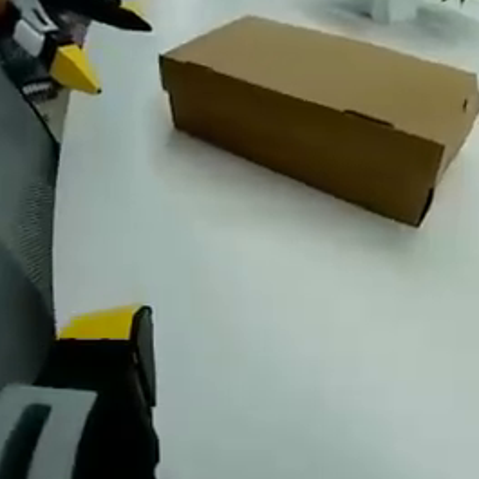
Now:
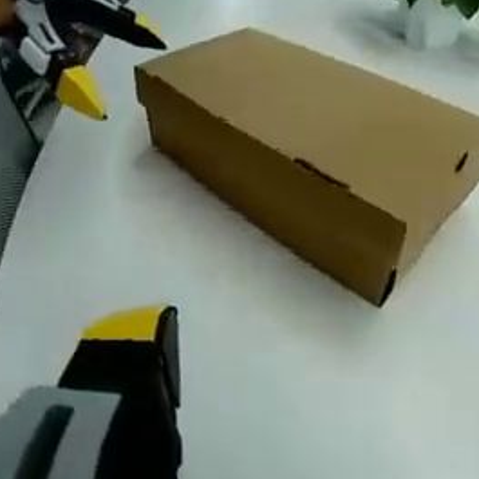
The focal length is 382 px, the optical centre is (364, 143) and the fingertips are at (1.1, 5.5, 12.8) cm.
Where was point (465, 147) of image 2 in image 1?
[463, 94]
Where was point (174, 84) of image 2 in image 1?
[208, 65]
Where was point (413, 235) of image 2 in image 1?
[443, 160]
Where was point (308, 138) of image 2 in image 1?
[339, 94]
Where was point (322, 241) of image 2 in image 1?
[363, 177]
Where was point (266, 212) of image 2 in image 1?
[300, 164]
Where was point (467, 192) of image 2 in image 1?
[467, 132]
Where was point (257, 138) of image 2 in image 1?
[298, 97]
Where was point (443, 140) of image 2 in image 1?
[445, 89]
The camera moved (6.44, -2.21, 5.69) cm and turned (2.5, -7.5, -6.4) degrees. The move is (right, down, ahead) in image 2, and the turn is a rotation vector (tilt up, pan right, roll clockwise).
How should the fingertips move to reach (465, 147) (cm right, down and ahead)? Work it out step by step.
Match in image 1: (463, 94)
Lens distortion: small
Corrected for the turn = (463, 94) rotated by (-2.5, 7.5, 6.4) degrees = (522, 124)
Disparity in x = 522 - 465 = 57 px
Pixels from centre = 522 - 364 = 158 px
Depth = (focal length · move right - pixels from centre · move ahead) / disparity = (382 · 6.44 - 158 · 5.69) / 57 = (2460.08 - 899.02) / 57 = 1561.06 / 57 = 27.4 cm
Right of the camera ≈ 7.4 cm
Down from the camera ≈ 0.3 cm
From the fingertips = (right, down, depth) - fingertips = (7.4, 0.3, 27.4) - (1.1, 5.5, 12.8) = (6.3, -5.2, 14.6) cm
Between the fingers? no
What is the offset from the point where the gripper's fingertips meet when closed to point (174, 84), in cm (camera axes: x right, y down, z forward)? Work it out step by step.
Match in image 1: (208, 65)
Lens distortion: too large to triangulate
Estimated depth ≈ 29.1 cm
Right of the camera ≈ -16.0 cm
Down from the camera ≈ -5.1 cm
From the fingertips = (right, down, depth) - fingertips = (-16.0, -5.1, 29.1) - (1.1, 5.5, 12.8) = (-17.1, -10.6, 16.3) cm
Between the fingers? no
